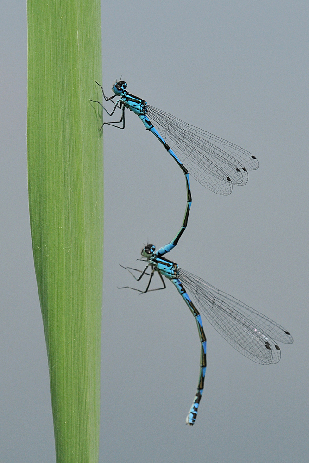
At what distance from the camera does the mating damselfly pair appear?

0.106 meters.

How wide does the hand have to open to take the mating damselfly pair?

0.028 meters.

